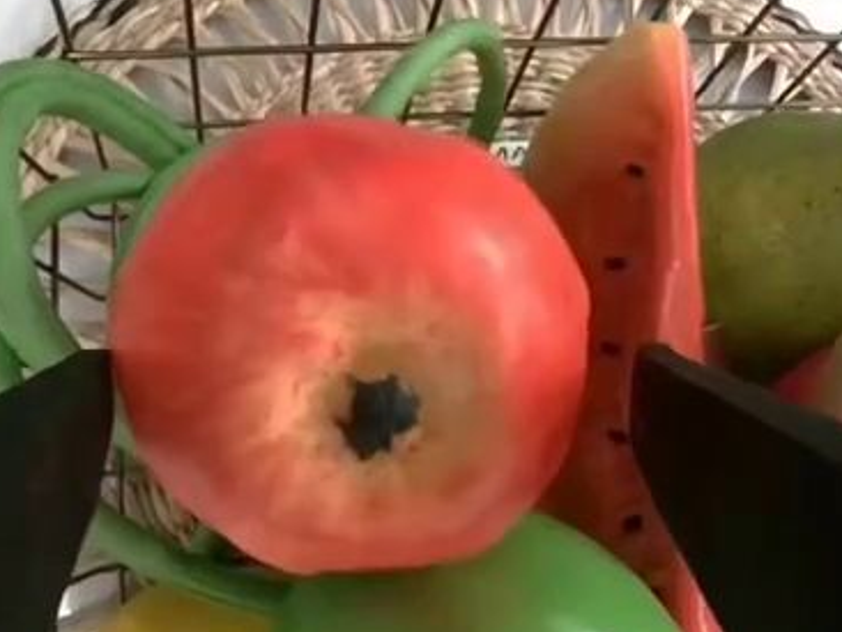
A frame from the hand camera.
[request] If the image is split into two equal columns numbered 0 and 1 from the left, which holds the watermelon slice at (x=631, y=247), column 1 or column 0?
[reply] Column 1.
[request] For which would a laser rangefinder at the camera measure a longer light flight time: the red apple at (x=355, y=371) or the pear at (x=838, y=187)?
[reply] The pear.
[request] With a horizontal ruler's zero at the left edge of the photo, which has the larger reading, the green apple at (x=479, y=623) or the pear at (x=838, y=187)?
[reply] The pear.
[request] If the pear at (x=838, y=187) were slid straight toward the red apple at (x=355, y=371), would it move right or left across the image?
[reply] Left.
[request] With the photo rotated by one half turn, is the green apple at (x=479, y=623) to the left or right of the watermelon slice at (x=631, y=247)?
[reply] Right.
